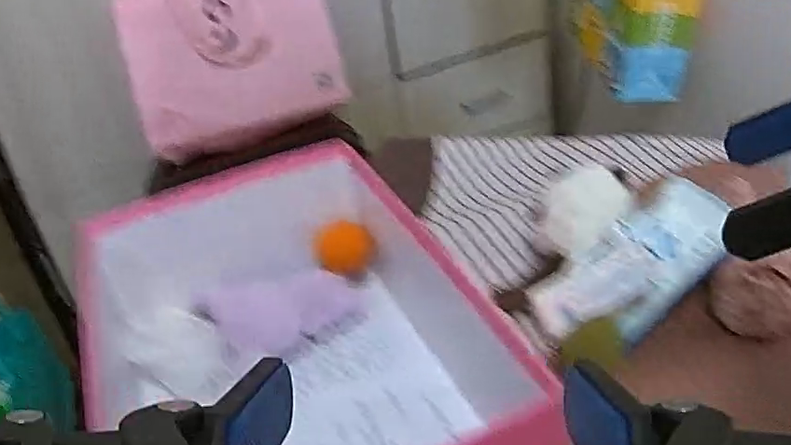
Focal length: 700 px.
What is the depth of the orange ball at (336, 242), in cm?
52.5
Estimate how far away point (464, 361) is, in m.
0.401
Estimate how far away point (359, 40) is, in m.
1.207
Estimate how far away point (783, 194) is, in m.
0.188
